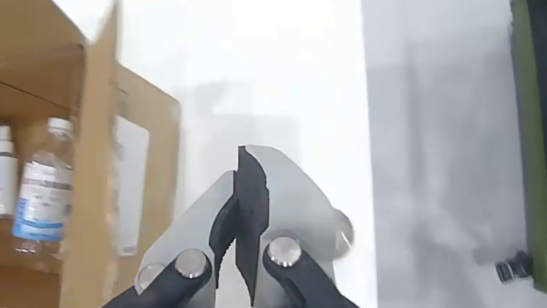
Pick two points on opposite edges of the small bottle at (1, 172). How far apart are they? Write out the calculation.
True size ≈ 13.2 cm
Edge pixels: (1, 218), (2, 125)
Size in pixels = √((2 - 1)² + (218 - 125)²) = 93 px
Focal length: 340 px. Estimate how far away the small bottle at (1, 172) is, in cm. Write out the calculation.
Distance = focal length · true size / size in pixels = 340 · 13.2 / 93 = 48.3 cm
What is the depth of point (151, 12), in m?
0.462
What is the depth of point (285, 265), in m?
0.082
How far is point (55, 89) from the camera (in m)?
0.379
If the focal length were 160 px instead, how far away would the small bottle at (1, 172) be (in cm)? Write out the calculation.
Distance = focal length · true size / size in pixels = 160 · 13.2 / 93 = 22.7 cm
